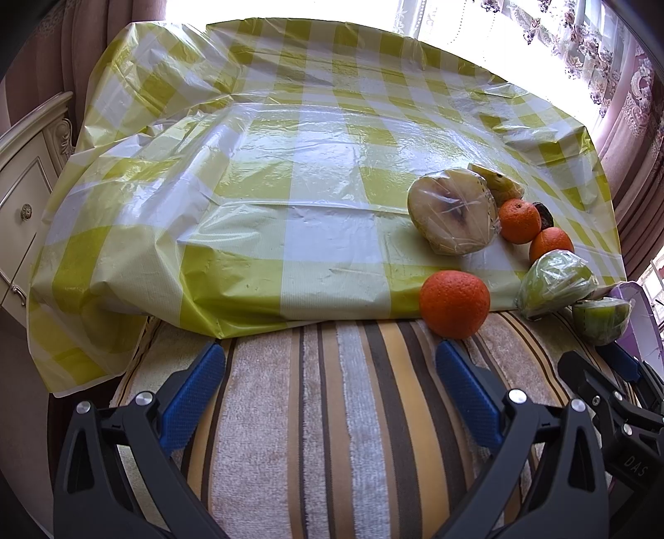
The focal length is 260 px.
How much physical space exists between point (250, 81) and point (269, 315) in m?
0.475

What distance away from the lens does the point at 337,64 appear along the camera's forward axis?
0.421m

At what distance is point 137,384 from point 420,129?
0.417m

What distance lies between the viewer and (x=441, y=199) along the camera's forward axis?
152mm

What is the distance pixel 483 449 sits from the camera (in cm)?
6.6

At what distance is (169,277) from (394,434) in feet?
0.388

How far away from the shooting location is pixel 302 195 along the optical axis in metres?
0.177

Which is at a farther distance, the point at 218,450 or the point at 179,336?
the point at 179,336

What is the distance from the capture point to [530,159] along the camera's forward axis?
381 millimetres

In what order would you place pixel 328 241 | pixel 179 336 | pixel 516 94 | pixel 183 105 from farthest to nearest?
1. pixel 516 94
2. pixel 183 105
3. pixel 328 241
4. pixel 179 336

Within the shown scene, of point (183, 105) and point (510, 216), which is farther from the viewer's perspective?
point (183, 105)

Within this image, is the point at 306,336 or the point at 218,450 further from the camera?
the point at 306,336

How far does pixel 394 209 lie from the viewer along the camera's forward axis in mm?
182

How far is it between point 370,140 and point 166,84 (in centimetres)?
31.6

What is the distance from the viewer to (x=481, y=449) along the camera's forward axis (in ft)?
0.218

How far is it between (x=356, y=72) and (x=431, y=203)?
47.8cm

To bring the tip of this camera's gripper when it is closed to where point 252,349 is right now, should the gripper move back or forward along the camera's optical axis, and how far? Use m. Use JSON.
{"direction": "back", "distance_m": 0.020}

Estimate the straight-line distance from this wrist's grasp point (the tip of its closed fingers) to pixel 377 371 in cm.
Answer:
3.6

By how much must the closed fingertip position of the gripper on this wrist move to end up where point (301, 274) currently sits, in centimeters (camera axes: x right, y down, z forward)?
(-1.6, -3.4, 0.5)

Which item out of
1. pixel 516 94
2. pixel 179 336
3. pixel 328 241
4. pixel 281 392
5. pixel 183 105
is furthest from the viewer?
pixel 516 94

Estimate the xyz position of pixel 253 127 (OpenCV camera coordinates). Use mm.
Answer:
(-87, -163, 245)

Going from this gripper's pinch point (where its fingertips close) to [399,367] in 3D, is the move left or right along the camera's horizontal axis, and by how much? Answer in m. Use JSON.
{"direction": "right", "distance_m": 0.030}

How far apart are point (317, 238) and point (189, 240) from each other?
7.6 centimetres

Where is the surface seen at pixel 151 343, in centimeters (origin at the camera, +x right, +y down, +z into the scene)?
(-9.5, 3.7, 10.8)

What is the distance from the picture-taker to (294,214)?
164mm

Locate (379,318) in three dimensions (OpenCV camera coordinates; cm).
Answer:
(2.5, 2.4, 13.1)

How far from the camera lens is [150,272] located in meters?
0.101
